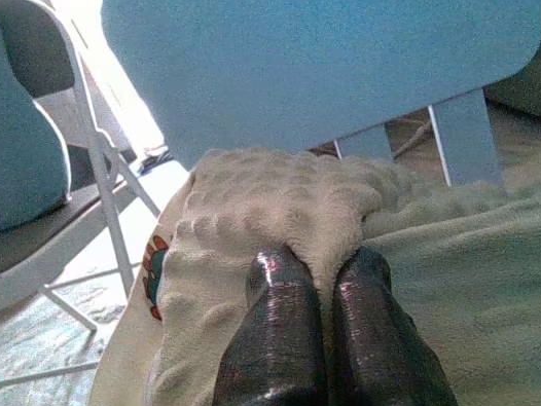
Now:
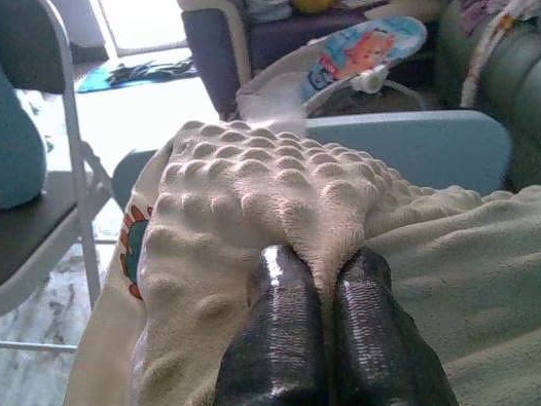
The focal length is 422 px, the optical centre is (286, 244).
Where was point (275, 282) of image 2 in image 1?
moved
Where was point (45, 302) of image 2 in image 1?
[94, 351]
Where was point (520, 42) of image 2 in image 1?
out of view
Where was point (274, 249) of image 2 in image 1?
moved
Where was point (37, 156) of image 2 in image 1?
[57, 157]
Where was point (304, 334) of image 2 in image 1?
on the gripper
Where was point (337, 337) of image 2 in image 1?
on the gripper
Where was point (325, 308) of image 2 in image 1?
on the gripper
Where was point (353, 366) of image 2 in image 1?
on the gripper
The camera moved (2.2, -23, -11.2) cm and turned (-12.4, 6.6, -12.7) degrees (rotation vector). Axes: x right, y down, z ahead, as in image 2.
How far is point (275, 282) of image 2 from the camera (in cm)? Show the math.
Match in image 1: it moved, so can't triangulate
Estimated depth ≈ 7.7 cm
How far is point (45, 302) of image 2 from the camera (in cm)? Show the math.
Match in image 1: (94, 351)
Lens distortion: small
Without the rotation = (94, 351) rotated by (12.4, -6.6, 12.7) degrees = (27, 210)
Shift in y = 210 - 302 = -92 px
Pixels from centre = 210 - 244 = -34 px
Depth = (focal length * move down - pixels from centre * move ahead) / shift = (422 * (-23) - (-34) * (-11.2)) / (-92) = (-9706 - 380.8) / (-92) = -10086.8 / (-92) = 109.6 cm
